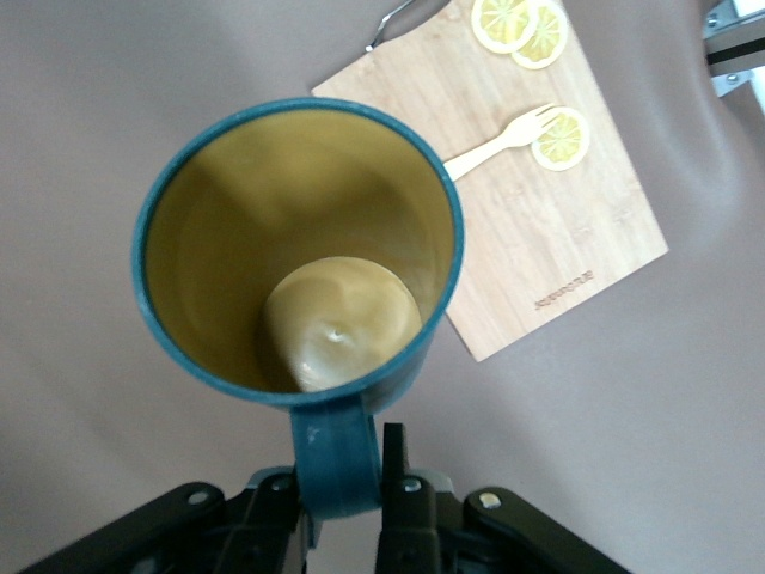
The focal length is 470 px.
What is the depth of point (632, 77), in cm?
45.7
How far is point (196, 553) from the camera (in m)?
0.106
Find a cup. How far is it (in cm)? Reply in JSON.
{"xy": [293, 184], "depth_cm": 15.0}
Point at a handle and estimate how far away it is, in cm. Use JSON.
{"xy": [332, 433], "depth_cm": 11.2}
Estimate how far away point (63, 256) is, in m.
0.470
